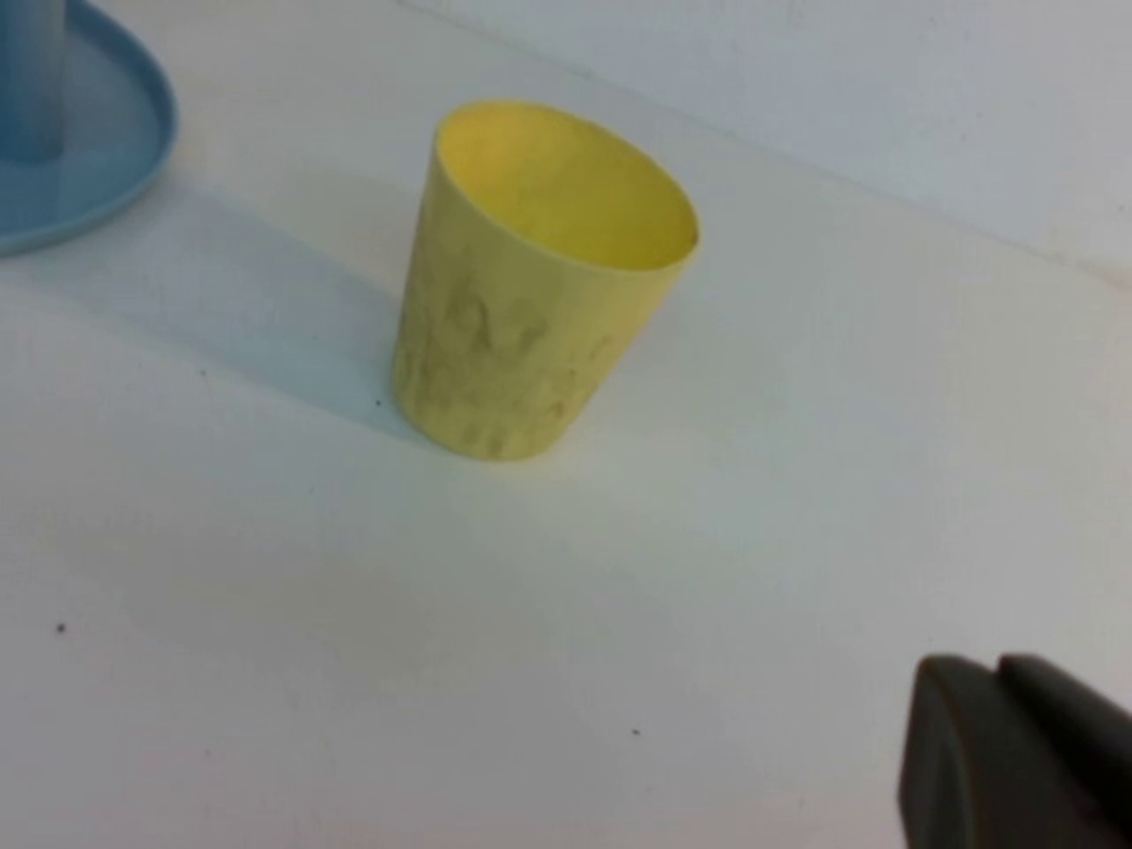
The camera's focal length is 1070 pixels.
the cup located at column 529, row 283 real width ... 69 millimeters.
depth at the cup located at column 529, row 283 ... 271 millimeters.
the cup located at column 529, row 283 end-to-end length ... 104 millimeters.
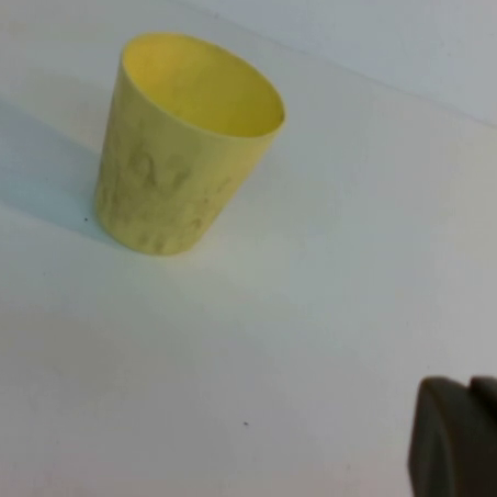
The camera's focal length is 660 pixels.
depth at the cup located at column 180, row 146 ... 272 millimeters.
